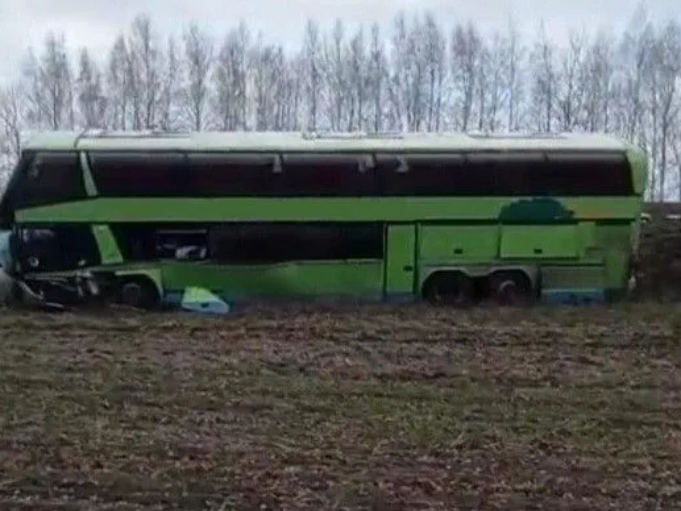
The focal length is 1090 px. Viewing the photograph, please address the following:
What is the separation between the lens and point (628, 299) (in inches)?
799

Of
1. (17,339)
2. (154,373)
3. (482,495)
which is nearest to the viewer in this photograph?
(482,495)

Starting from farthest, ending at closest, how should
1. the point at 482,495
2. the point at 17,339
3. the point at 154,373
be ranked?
1. the point at 17,339
2. the point at 154,373
3. the point at 482,495

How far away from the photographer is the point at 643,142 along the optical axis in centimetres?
5004

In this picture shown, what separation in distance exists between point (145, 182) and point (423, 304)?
5446 mm

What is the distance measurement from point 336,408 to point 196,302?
9.73m

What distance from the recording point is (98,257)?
19.5 meters

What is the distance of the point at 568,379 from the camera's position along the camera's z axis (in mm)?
12060

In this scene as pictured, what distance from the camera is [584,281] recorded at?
2011cm

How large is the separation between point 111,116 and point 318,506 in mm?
49910

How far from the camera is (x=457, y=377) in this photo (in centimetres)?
1222

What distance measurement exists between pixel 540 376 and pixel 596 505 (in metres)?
5.39

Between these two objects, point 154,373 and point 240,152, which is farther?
point 240,152

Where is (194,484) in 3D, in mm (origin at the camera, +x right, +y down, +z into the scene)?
(-992, 1550, 7400)

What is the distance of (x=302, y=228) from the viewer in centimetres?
1971

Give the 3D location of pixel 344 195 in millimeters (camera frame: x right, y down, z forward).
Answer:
(70, -1079, 19714)

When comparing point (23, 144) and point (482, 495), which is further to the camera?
point (23, 144)

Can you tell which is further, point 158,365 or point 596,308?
point 596,308

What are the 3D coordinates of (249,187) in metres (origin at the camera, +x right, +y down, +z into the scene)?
(-1.63, -1.22, 19.63)

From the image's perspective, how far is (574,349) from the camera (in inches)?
569

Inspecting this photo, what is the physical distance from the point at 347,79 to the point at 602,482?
47634 millimetres

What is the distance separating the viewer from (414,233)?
64.9 feet

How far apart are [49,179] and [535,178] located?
8724 mm
